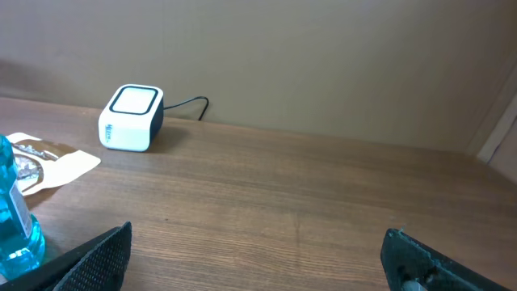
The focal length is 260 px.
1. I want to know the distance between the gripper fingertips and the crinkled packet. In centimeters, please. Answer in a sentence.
Distance is 42.4 cm.
